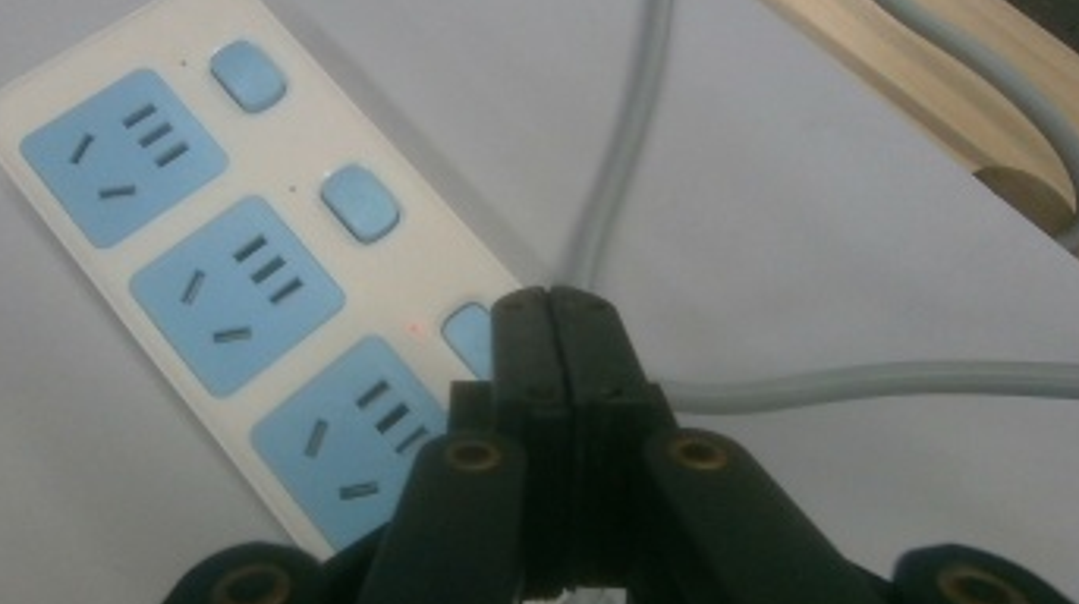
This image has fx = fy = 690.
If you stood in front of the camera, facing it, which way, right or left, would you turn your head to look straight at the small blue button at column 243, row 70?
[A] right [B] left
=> A
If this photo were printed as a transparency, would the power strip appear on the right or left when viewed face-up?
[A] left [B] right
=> A
